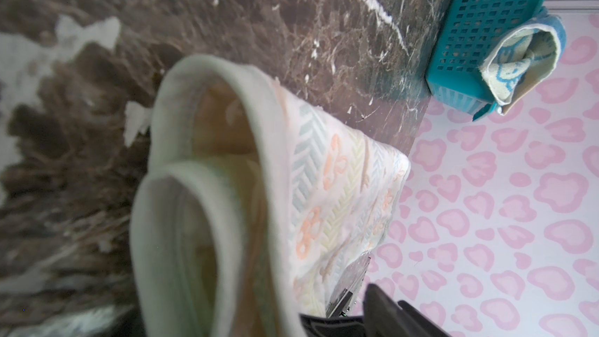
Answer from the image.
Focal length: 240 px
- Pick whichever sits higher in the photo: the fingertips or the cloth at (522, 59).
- the cloth at (522, 59)
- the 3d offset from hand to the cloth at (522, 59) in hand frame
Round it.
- 34 cm right, 6 cm up, 27 cm forward
